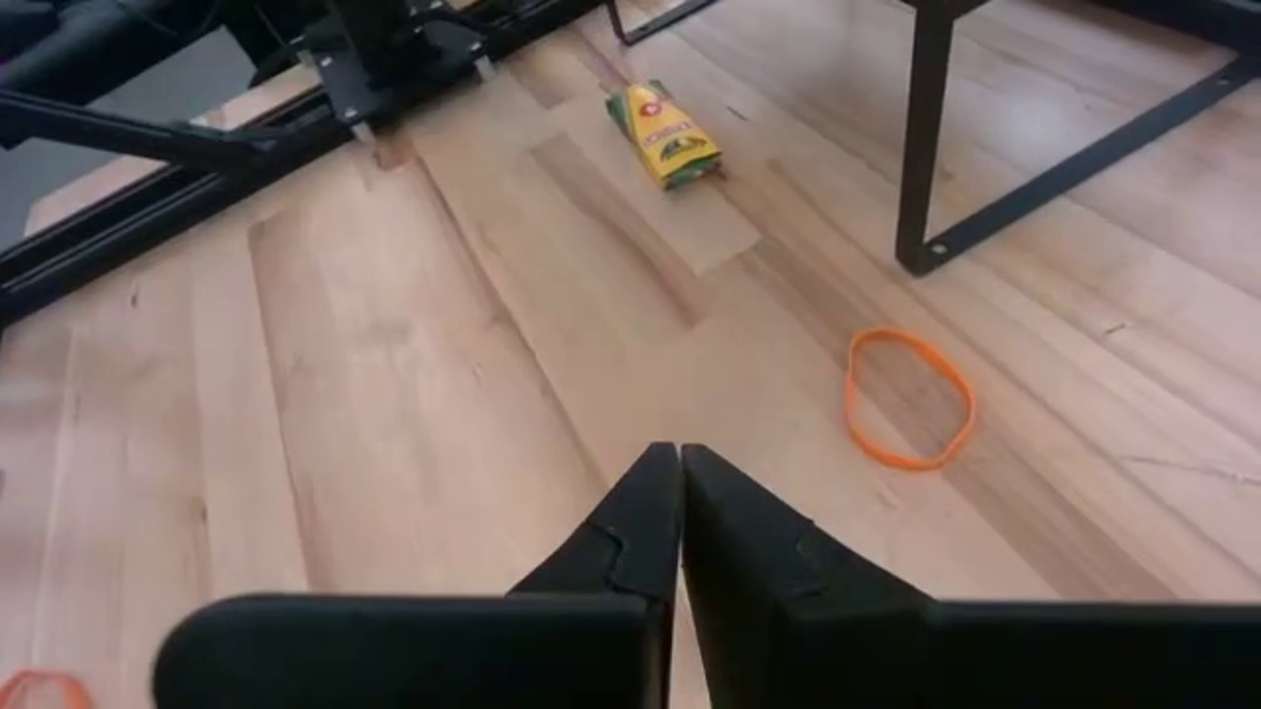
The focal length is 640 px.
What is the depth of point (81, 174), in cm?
58.7
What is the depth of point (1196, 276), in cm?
26.1
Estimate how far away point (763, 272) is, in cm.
32.0
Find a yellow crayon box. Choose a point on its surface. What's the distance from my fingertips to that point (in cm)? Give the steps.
Where the fingertips would meet: pixel (687, 468), depth ≈ 10.9 cm
Yellow crayon box: pixel (680, 156), depth ≈ 36.4 cm
Ahead = object depth − fingertip depth = 36.4 − 10.9 = 25.5 cm
Right of the fingertips ≈ 2.1 cm
Down from the fingertips ≈ -13.4 cm
Total distance = √(ahead² + right² + down²) = √(25.5² + 2.1² + (-13.4)²) = 28.9 cm
